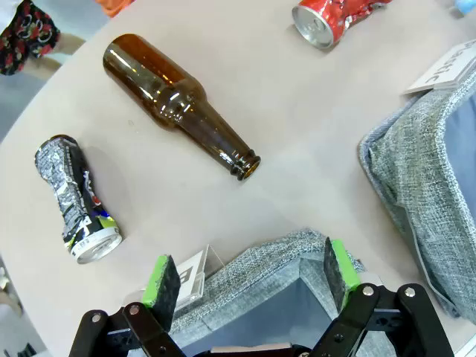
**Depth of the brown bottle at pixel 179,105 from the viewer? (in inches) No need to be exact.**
9

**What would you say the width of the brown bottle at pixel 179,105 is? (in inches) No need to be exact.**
2

